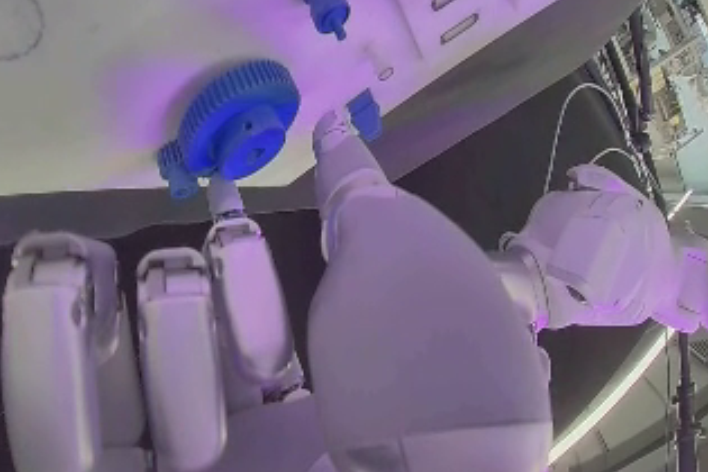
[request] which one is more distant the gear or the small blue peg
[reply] The gear
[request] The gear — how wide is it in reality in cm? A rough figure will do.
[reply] About 4 cm
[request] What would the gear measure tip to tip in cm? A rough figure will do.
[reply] About 6 cm
